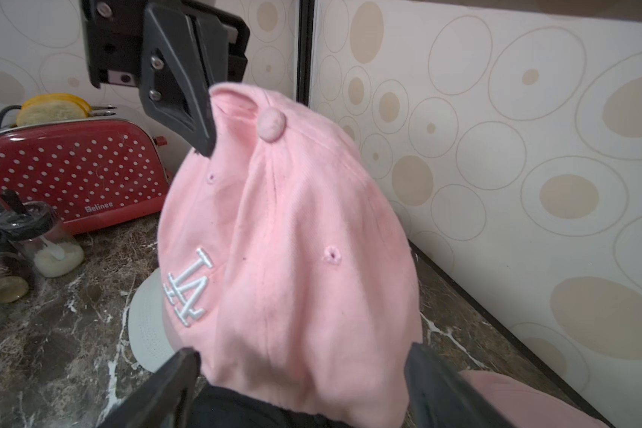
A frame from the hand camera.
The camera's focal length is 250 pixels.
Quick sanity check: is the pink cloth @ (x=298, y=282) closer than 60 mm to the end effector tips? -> yes
